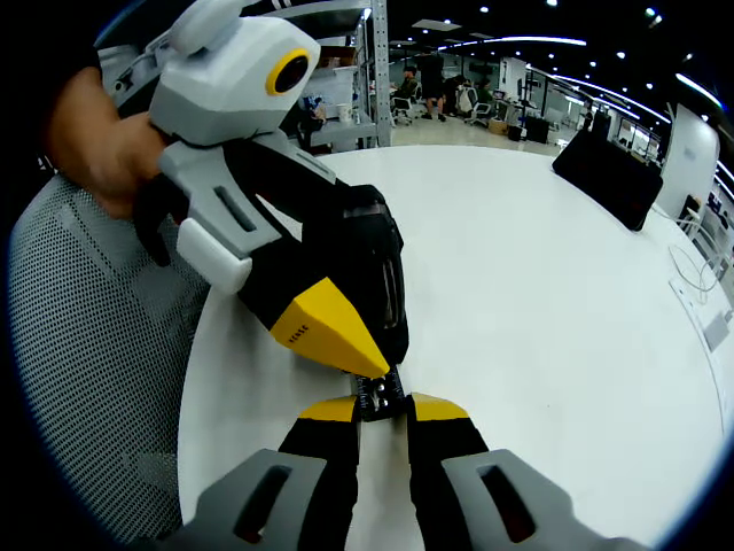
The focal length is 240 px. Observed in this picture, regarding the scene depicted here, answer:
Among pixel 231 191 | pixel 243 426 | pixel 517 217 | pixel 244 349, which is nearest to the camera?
pixel 231 191

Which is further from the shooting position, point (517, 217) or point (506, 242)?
point (517, 217)

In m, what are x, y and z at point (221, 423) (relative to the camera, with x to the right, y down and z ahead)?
(-0.097, 0.089, 0.111)

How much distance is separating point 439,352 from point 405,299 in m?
0.048

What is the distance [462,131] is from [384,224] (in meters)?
4.406

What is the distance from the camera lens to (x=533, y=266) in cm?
18.9

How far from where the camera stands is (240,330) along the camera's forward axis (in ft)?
0.525

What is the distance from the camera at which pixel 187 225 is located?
6.8cm

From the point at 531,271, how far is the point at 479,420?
0.457 ft

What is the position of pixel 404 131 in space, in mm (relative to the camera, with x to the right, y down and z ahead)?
(434, -2358, 3279)

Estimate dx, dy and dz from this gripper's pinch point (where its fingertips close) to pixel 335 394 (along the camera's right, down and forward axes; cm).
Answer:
(-2.8, 0.3, 0.3)

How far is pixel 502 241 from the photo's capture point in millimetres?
214

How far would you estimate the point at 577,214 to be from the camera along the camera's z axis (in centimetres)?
25.8

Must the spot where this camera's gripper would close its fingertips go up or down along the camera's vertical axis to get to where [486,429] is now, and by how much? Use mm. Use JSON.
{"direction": "down", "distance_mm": 20}

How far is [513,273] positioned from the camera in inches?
7.25

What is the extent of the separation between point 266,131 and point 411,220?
0.162m

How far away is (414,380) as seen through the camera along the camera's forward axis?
5.19 inches

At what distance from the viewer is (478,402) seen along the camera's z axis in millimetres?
118

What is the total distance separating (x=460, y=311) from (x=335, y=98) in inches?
45.68

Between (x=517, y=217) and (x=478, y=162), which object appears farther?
(x=478, y=162)

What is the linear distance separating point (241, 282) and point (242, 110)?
0.082 m

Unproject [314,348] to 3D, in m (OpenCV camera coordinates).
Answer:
(-0.025, 0.027, 0.093)

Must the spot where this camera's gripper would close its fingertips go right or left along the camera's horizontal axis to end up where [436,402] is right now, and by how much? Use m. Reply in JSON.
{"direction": "right", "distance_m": 0.021}

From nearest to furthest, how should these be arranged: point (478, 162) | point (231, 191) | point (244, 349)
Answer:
1. point (231, 191)
2. point (244, 349)
3. point (478, 162)

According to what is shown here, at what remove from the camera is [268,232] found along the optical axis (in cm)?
9.0

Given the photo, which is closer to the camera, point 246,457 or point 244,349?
point 246,457

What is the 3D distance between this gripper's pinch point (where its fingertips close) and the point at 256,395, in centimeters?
7.9
